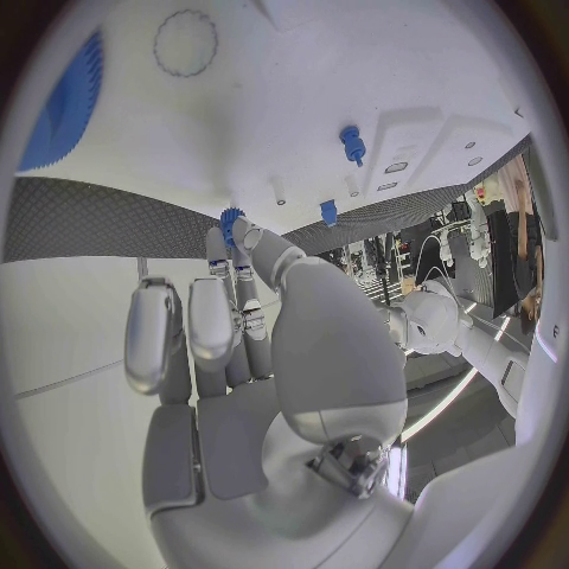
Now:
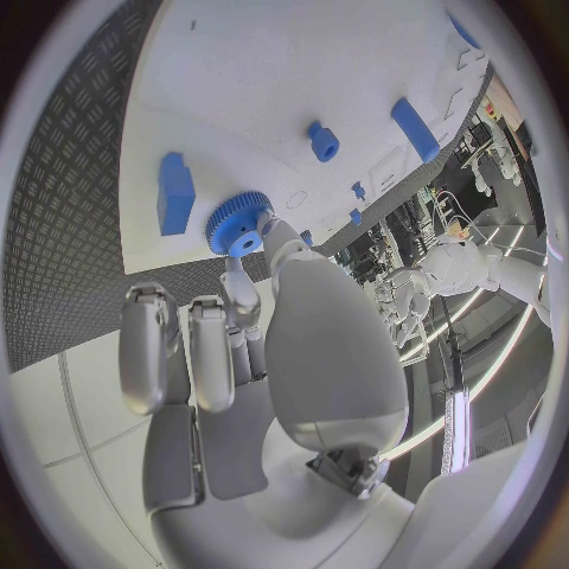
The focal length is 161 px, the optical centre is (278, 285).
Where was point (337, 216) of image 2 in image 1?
[300, 194]
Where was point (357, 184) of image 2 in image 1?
[354, 132]
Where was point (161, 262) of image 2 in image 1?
out of view
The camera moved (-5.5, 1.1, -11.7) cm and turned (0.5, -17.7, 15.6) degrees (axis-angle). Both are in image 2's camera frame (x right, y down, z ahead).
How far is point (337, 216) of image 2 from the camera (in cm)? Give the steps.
Same point in image 1: (300, 194)
Lens distortion: too large to triangulate
Depth by eye ~ 27.0 cm
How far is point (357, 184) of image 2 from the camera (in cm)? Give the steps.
Same point in image 1: (354, 132)
Lens distortion: too large to triangulate
Depth by eye ~ 18.5 cm
